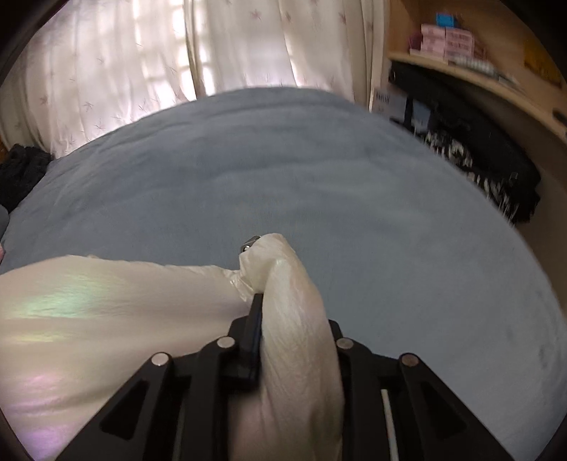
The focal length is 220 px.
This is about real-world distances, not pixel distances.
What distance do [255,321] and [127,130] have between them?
90.7cm

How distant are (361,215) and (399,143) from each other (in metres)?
0.289

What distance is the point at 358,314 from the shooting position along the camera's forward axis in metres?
0.167

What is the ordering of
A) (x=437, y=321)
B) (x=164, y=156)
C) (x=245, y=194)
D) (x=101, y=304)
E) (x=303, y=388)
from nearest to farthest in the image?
(x=303, y=388) < (x=101, y=304) < (x=437, y=321) < (x=245, y=194) < (x=164, y=156)

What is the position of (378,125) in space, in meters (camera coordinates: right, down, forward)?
(0.240, -0.272, 0.481)

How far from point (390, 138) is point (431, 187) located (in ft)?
0.620

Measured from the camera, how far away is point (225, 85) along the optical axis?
2.817 feet

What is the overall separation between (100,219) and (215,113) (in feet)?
1.523

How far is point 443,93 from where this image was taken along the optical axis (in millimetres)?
509

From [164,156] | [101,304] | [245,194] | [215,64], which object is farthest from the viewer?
[215,64]

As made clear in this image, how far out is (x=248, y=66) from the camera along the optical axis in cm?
80.2

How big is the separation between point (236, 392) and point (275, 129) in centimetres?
47.1

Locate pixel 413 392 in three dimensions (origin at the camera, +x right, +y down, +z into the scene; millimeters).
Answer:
(43, 52, 47)

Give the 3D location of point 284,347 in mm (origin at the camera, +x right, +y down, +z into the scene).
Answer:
(0, 45, 76)

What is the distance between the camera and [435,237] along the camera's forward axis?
22.3cm

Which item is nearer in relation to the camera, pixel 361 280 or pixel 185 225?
pixel 361 280

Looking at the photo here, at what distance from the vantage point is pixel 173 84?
2.575ft

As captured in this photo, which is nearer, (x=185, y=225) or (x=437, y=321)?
(x=437, y=321)

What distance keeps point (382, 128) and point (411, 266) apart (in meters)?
0.422

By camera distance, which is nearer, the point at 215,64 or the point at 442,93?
the point at 442,93

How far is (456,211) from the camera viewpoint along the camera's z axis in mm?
254

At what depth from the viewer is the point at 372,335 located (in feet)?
0.503

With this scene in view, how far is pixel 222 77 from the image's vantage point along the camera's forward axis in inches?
32.65
